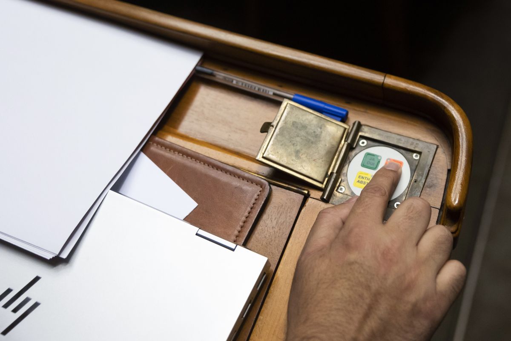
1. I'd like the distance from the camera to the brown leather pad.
52.3 centimeters
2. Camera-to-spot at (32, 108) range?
55.8 centimeters
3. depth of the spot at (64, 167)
52.9 centimeters
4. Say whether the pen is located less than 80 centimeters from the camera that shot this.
Yes
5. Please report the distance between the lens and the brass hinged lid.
52.7 centimeters
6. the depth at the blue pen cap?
54.8 centimeters
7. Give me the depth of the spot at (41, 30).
61.1 centimeters
